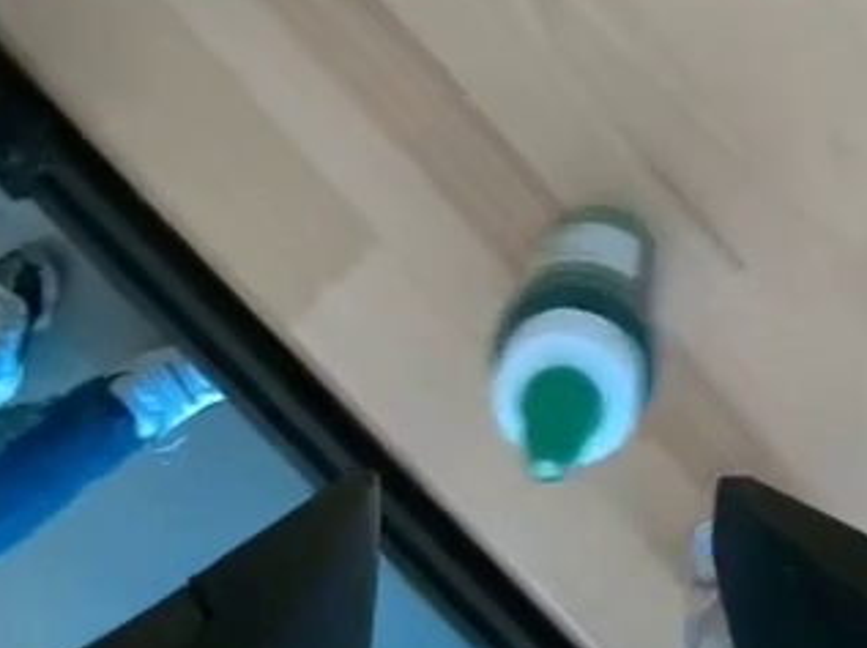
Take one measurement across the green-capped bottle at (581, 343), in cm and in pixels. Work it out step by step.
Real span ≈ 3.1 cm
Opposite edges: (496, 343), (652, 343)
Apparent span = 652 − 496 = 156 px
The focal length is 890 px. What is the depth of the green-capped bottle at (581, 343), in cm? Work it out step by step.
Distance from the camera = focal length × real span ÷ apparent span = 890 × 3.1 ÷ 156 = 17.7 cm
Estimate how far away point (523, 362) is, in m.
0.166
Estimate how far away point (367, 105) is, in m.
0.250
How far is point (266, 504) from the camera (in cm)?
132.7
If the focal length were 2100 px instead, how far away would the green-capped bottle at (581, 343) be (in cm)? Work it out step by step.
Distance from the camera = focal length × real span ÷ apparent span = 2100 × 3.1 ÷ 156 = 41.7 cm
